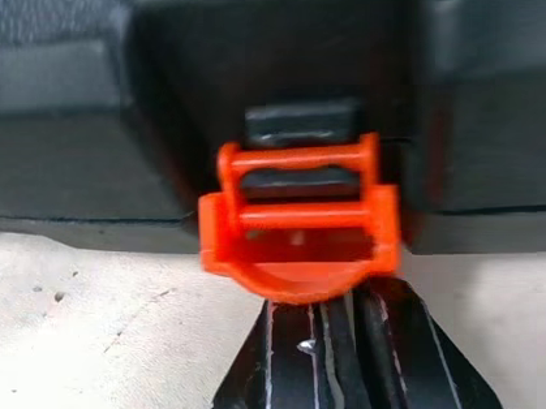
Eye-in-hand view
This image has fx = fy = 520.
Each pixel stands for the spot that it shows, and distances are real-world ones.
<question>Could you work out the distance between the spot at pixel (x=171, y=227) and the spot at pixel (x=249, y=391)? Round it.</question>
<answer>~0.03 m</answer>
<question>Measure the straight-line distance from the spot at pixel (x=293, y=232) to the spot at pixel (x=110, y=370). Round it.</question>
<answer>~0.06 m</answer>
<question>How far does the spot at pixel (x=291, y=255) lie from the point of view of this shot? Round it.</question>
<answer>~0.07 m</answer>
